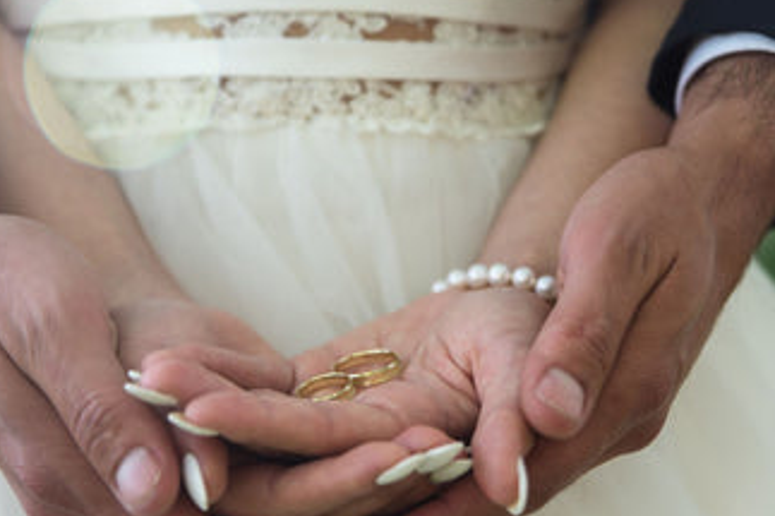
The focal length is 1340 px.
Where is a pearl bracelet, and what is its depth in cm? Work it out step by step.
Pixel: (497, 279)
Edges: (433, 284), (555, 284)
Size in pixels = 555 - 433 = 122 px
Real size: about 4.1 cm
Depth = focal length * real size / size in pixels = 1340 * 4.1 / 122 = 45.0 cm
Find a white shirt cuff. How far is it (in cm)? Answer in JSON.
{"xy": [749, 42], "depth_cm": 45.3}
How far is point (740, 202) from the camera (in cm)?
43.9
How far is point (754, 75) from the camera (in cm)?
45.7
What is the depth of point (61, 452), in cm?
38.1
